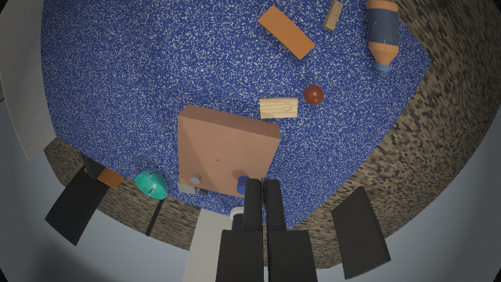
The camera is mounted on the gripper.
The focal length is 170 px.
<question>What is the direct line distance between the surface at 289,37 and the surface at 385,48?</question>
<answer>17.4 cm.</answer>
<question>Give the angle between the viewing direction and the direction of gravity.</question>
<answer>35 degrees.</answer>
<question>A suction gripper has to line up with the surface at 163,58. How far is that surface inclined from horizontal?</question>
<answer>0 degrees.</answer>
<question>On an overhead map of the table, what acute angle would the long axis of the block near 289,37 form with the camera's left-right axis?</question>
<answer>41 degrees.</answer>
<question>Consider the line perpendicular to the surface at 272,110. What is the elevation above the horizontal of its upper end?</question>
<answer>90 degrees.</answer>
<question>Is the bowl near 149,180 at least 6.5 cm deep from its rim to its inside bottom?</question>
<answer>No.</answer>
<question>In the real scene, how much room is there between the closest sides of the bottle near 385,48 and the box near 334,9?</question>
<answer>4.8 cm.</answer>
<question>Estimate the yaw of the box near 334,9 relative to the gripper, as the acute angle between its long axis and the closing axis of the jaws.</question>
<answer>74 degrees.</answer>
